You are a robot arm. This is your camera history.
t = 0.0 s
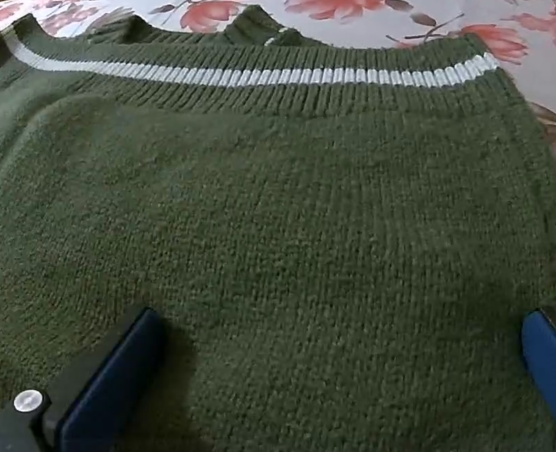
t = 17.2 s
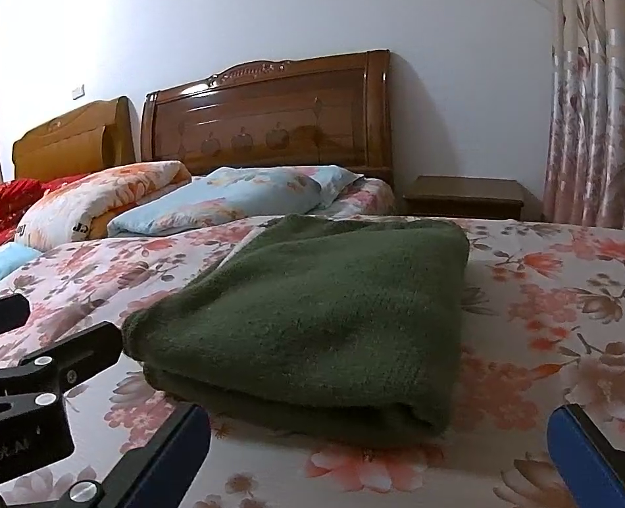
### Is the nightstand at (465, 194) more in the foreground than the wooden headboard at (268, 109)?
yes

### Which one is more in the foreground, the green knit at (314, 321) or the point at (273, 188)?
the green knit at (314, 321)

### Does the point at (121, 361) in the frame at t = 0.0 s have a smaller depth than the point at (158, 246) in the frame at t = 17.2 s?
yes

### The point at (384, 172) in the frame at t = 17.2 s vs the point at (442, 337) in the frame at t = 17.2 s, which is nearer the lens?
the point at (442, 337) in the frame at t = 17.2 s

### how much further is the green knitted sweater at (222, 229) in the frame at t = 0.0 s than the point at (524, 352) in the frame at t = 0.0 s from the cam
approximately 0.032m

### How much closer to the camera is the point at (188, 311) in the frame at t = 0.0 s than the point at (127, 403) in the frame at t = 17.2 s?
0.154m

